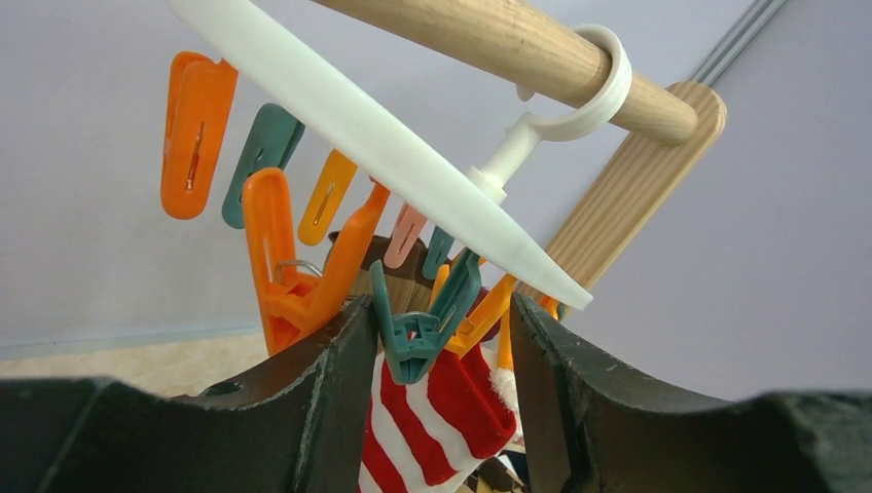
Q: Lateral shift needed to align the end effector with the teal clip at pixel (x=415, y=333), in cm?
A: left 0.9
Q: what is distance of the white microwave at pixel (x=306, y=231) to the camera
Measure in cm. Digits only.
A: no white microwave in this image
